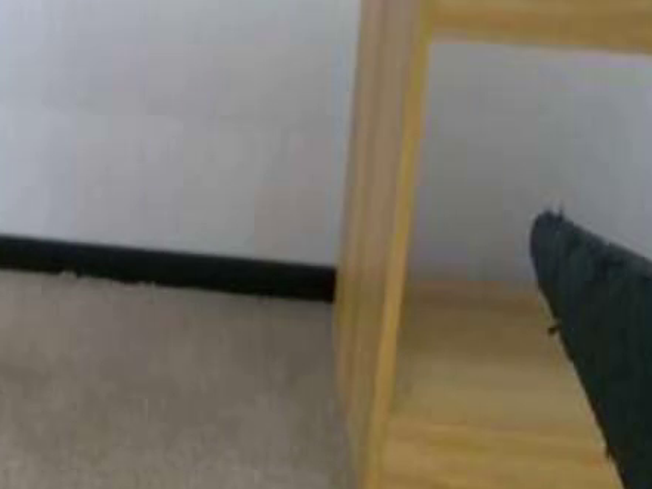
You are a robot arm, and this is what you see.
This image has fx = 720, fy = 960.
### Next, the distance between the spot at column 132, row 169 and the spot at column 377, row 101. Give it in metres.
That's roughly 0.51 m.

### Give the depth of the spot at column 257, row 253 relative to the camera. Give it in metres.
Roughly 1.26 m.

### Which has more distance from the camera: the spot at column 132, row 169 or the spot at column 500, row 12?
The spot at column 132, row 169 is more distant.

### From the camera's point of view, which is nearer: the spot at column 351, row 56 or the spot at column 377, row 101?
The spot at column 377, row 101 is closer.

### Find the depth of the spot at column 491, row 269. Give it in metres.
Around 1.29 m.

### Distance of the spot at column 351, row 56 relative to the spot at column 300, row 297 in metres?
Somewhere around 0.32 m.

